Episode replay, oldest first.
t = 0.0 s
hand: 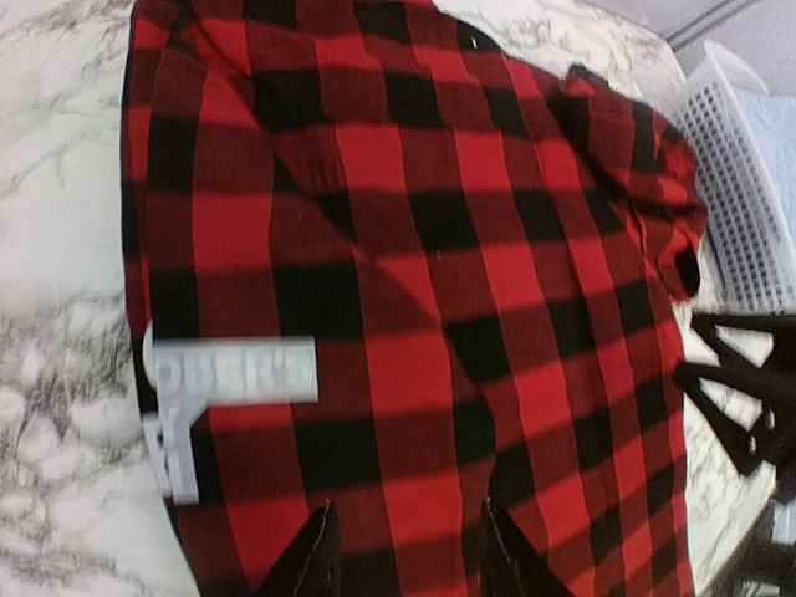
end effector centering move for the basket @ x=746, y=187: 34.4 cm to the right and 6.5 cm up.
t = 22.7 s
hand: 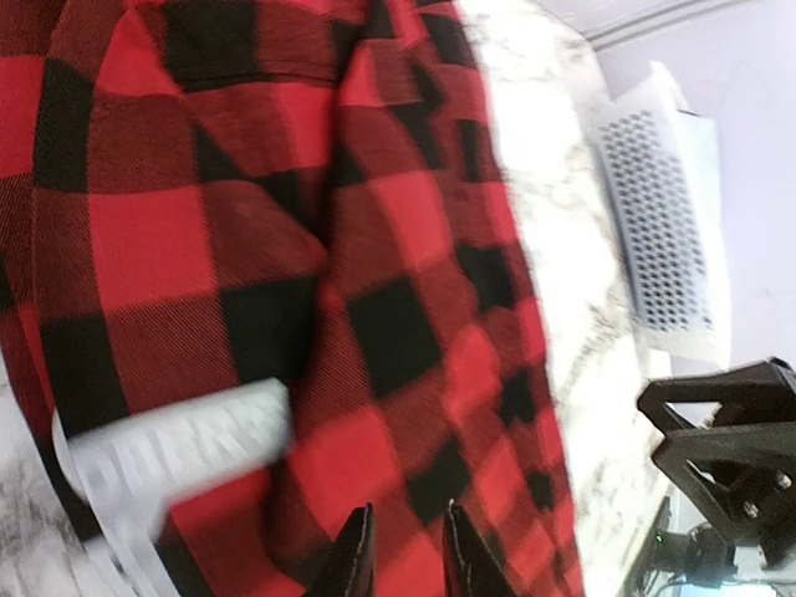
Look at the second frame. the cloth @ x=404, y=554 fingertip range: 9.0 cm.
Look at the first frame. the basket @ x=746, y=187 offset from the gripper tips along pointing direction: 27.7 cm.
